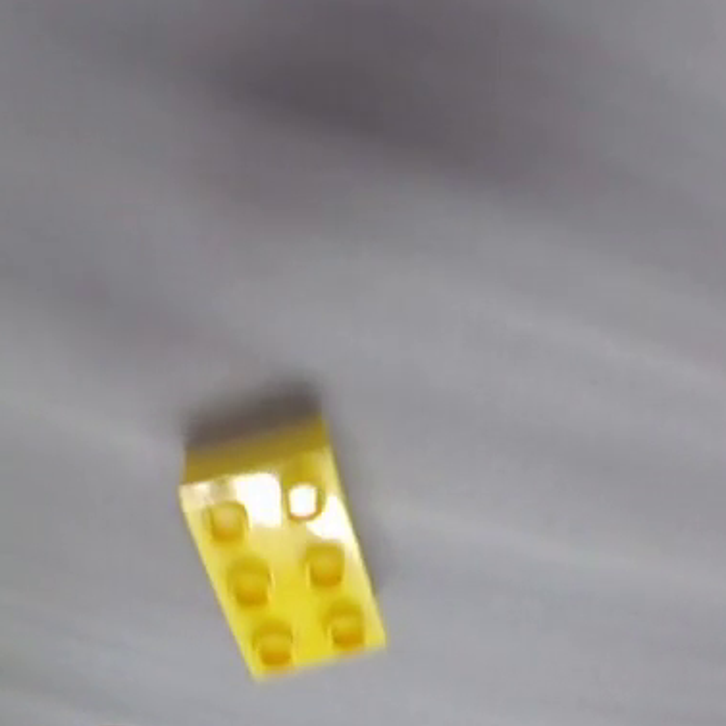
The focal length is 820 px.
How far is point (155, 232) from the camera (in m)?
0.150
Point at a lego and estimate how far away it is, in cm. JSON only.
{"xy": [282, 547], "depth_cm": 15.6}
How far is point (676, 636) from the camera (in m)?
0.214
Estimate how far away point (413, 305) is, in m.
0.167
